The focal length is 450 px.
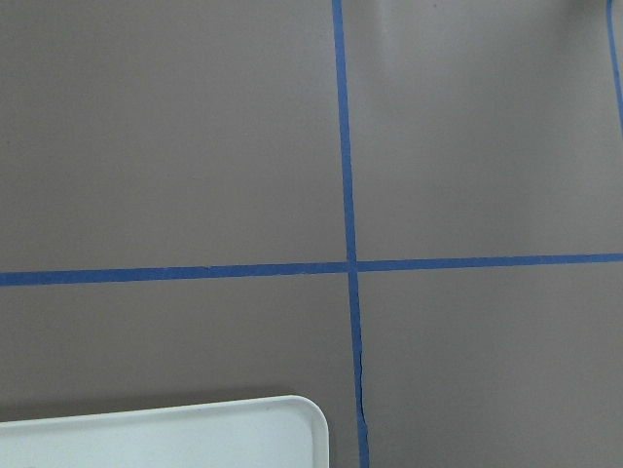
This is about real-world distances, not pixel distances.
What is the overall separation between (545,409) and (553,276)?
0.472 ft

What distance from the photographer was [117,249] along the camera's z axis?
14.13 inches

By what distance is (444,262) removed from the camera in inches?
18.13

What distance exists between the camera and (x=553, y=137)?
1.748ft

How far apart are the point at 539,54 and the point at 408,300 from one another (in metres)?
0.349

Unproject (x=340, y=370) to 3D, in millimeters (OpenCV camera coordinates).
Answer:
(25, 120, 409)

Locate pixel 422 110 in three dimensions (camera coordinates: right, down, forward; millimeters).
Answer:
(116, -132, 474)

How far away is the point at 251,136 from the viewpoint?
0.408 m

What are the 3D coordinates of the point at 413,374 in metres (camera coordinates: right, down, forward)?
(0.097, 0.132, 0.433)

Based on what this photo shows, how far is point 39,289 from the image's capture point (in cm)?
33.8

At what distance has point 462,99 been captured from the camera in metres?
0.494

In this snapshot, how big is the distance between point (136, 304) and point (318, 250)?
162mm

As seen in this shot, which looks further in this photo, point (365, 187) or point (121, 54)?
point (365, 187)

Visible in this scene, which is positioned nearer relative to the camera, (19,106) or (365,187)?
(19,106)

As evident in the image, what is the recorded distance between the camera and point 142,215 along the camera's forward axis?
14.51 inches

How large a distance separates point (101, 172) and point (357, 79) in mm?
255

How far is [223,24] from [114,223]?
0.669 feet

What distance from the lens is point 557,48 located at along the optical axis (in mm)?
554

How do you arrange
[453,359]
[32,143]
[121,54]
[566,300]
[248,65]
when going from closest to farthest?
[32,143] < [121,54] < [248,65] < [453,359] < [566,300]

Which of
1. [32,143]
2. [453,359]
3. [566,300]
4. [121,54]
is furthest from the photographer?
[566,300]

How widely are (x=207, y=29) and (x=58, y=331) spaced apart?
28.2 cm

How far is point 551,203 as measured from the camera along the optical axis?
1.702 ft

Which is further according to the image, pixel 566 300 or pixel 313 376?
pixel 566 300
